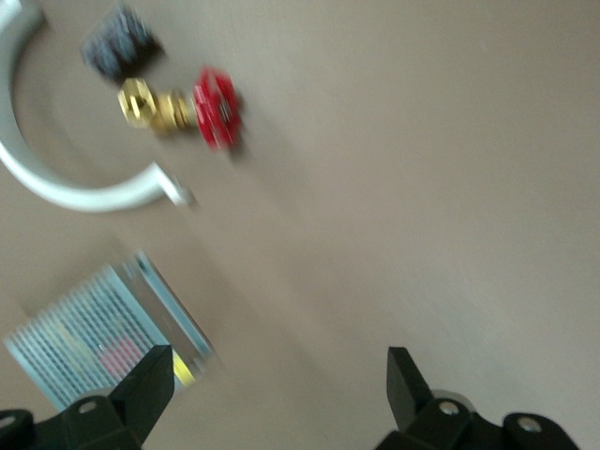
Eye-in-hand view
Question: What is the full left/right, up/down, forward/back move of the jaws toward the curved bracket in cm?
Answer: 19.6 centimetres left, 20.7 centimetres up, 12.0 centimetres forward

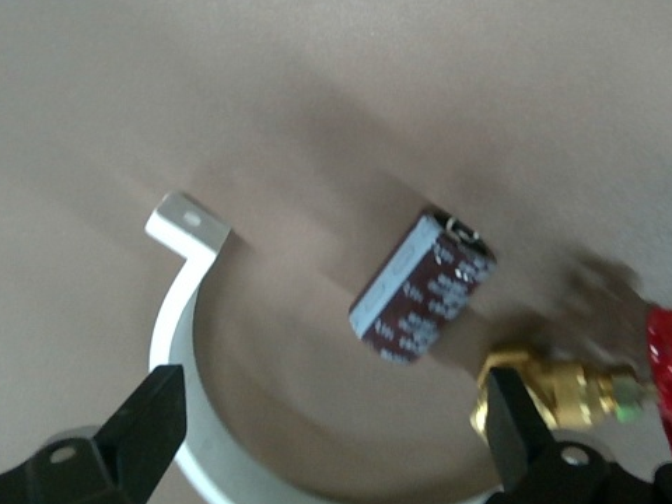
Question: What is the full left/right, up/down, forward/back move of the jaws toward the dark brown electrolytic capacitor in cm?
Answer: 3.3 centimetres right, 4.1 centimetres up, 0.8 centimetres forward

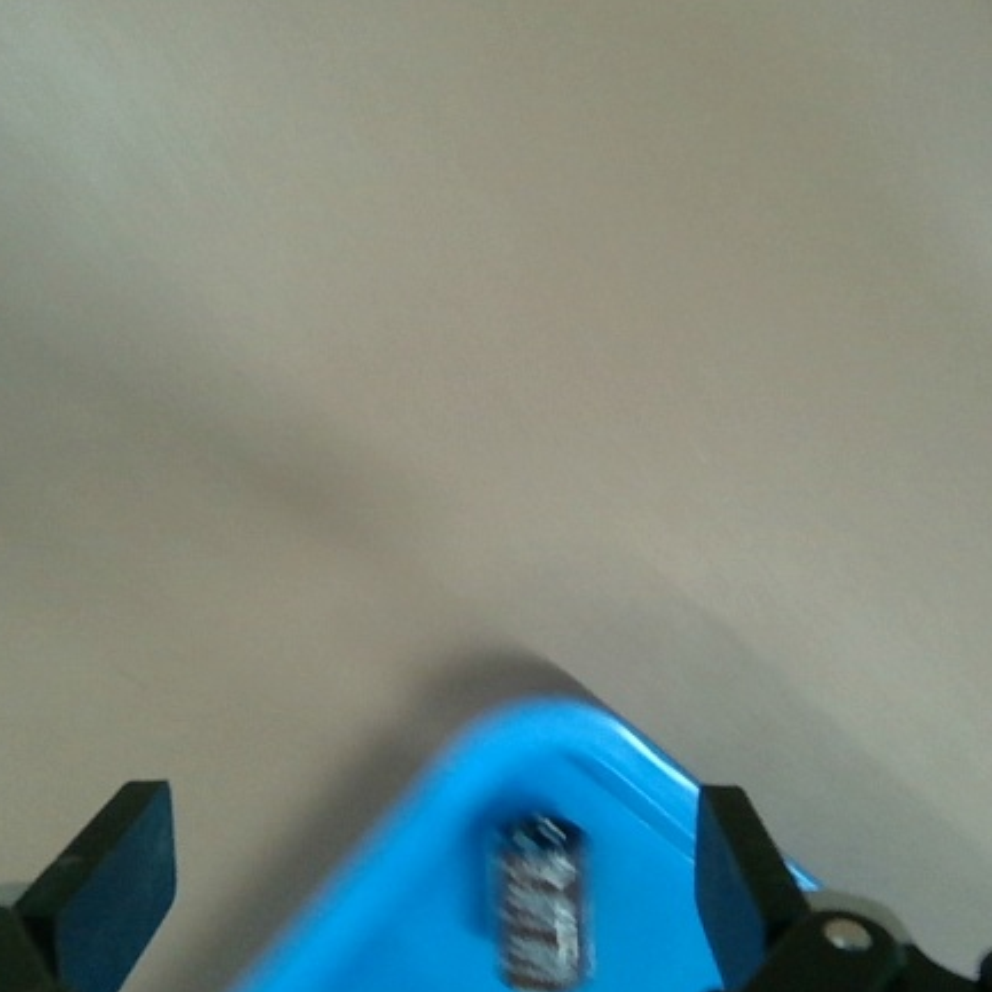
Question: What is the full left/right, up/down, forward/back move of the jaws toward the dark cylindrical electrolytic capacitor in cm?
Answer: 2.6 centimetres right, 5.7 centimetres down, 10.9 centimetres forward

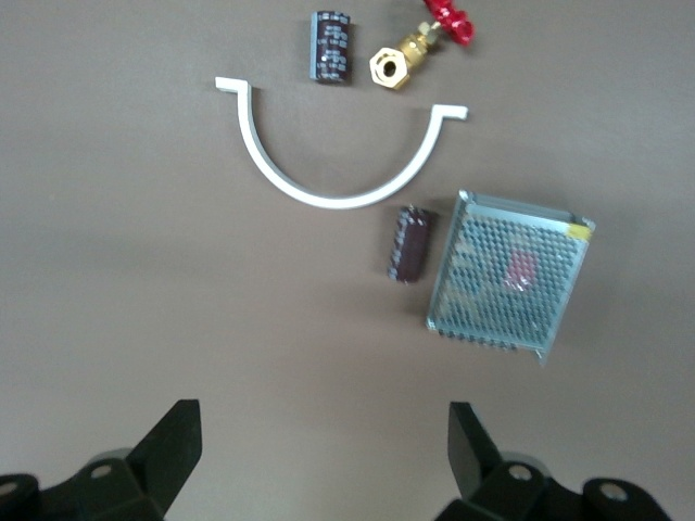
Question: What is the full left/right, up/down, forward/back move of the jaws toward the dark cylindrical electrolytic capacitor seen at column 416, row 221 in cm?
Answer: 6.5 centimetres right, 8.1 centimetres up, 19.6 centimetres forward

